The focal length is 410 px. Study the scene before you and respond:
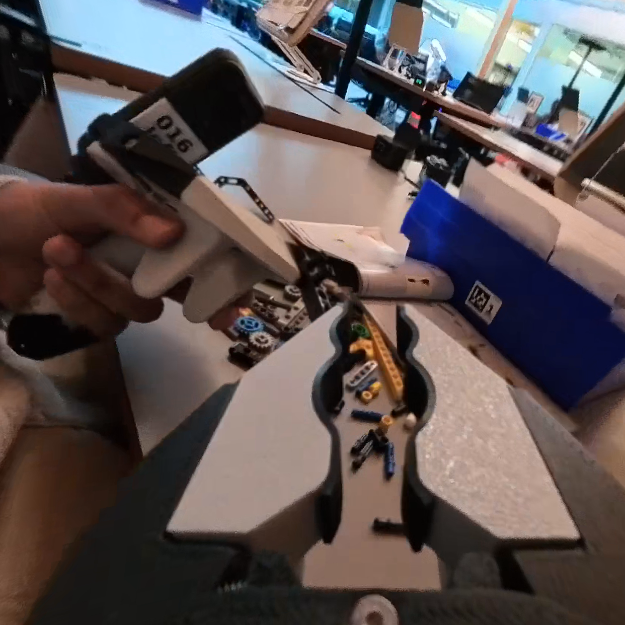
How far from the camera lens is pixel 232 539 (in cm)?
6.3

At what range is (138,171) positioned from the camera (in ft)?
0.67

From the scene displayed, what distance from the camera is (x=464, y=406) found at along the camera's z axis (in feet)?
0.27

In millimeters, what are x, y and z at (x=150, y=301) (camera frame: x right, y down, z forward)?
(-84, -4, 238)

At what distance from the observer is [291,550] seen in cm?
6.8

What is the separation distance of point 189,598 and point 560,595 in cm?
5.1

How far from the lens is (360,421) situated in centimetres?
26.6

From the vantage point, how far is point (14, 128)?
88.6 centimetres

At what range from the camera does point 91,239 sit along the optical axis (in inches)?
9.15

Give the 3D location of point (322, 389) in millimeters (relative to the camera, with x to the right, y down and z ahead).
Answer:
(3, 19, 94)

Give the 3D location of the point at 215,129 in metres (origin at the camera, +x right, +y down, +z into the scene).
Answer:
(-0.057, -0.114, 0.282)

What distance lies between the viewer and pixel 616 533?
0.05m

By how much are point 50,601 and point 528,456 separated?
0.254 feet

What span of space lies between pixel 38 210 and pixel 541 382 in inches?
15.17

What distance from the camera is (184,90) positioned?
0.26 meters
